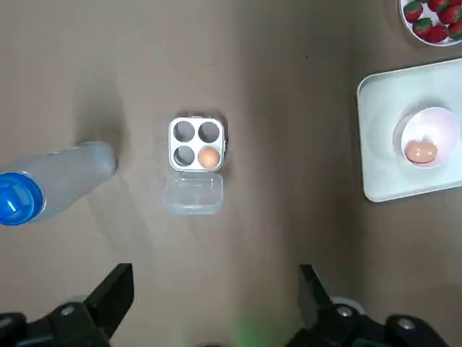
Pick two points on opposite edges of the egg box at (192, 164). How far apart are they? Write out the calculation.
Real size ≈ 9.9 cm
Edge pixels: (170, 163), (221, 166)
Size in pixels = √((221 - 170)² + (166 - 163)²) = 51 px
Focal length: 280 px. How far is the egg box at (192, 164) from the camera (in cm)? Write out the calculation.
Depth = focal length · real size / size in pixels = 280 · 9.9 / 51 = 54.4 cm
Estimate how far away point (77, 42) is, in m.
0.51
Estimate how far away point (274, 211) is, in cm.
60.4
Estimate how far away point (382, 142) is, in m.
0.58
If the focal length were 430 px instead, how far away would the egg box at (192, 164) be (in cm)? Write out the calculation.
Depth = focal length · real size / size in pixels = 430 · 9.9 / 51 = 83.5 cm
